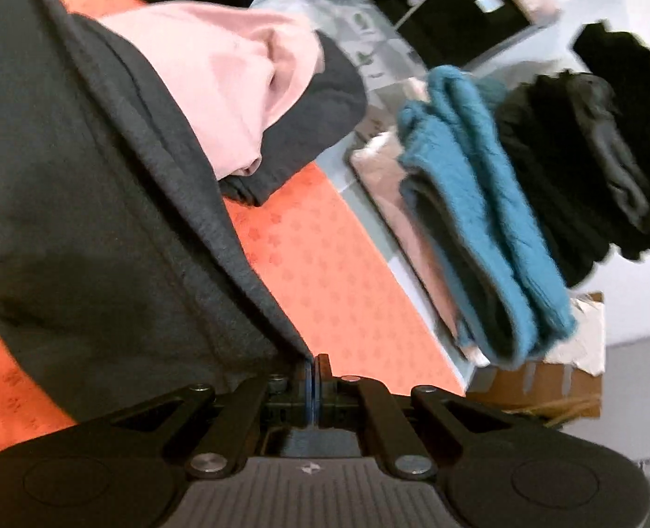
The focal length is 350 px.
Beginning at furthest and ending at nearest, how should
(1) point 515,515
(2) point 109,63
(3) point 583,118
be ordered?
(3) point 583,118 → (2) point 109,63 → (1) point 515,515

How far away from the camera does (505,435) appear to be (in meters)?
0.060

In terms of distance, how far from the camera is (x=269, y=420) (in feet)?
0.287

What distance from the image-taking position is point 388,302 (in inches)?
14.33

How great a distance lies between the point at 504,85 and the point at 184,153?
419 mm

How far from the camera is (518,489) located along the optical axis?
0.043 metres

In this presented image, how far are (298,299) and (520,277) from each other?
0.221 meters

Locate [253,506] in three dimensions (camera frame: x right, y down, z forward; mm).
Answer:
(-11, 37, 43)

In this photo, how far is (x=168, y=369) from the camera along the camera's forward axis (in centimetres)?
16.2

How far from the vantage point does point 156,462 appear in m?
0.050

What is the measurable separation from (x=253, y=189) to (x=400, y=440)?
239 millimetres

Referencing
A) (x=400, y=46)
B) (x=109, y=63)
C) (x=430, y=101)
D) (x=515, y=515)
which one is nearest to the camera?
(x=515, y=515)

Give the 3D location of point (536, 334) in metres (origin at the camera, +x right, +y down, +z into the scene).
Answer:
(0.233, 0.075, 0.324)

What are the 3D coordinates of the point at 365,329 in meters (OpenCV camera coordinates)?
(0.040, 0.064, 0.333)

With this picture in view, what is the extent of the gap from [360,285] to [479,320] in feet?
0.467

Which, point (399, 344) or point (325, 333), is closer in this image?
point (325, 333)

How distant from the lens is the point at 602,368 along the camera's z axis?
653 millimetres

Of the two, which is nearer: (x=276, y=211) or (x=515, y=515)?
(x=515, y=515)

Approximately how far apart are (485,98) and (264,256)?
31.5cm

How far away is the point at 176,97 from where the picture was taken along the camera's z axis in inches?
7.09

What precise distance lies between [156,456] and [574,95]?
0.368m

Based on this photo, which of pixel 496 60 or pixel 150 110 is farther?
pixel 496 60

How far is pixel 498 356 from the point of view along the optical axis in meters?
0.347
